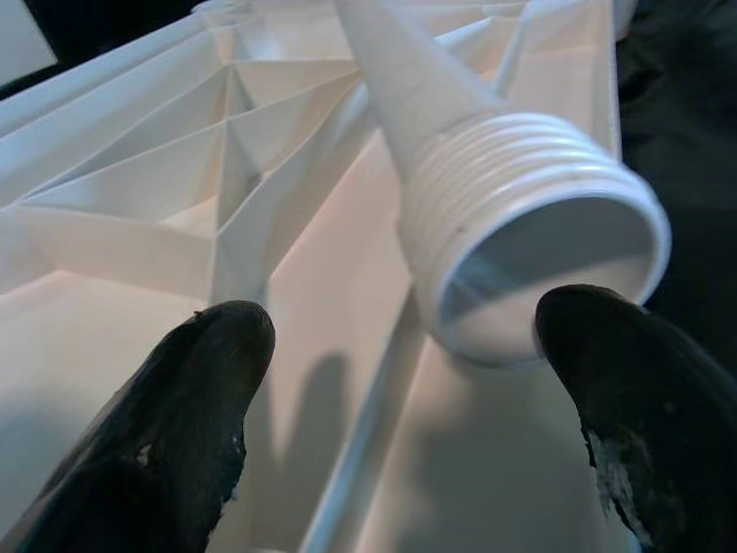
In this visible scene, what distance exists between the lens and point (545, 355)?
0.326ft

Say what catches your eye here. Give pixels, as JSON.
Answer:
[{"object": "leg", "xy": [460, 173]}]

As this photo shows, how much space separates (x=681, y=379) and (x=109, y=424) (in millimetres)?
77

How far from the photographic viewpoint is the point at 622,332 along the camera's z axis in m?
0.07

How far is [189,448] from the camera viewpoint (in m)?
0.07

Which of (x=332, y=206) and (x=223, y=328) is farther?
(x=332, y=206)

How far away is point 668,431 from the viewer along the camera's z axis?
62 millimetres

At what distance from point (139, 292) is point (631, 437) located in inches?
6.18

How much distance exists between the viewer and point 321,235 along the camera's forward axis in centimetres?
18.5

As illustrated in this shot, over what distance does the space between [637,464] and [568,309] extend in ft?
0.10

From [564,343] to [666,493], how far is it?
0.03 m

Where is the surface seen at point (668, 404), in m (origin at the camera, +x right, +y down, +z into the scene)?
(0.041, 0.018, 0.063)

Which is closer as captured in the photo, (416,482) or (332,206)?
(416,482)

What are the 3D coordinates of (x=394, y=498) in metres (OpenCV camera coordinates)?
(0.006, 0.058, 0.118)

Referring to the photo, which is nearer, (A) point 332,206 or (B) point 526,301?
(B) point 526,301

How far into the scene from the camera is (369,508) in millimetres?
116

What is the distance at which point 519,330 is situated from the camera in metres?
0.10

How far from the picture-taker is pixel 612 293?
8.7 centimetres
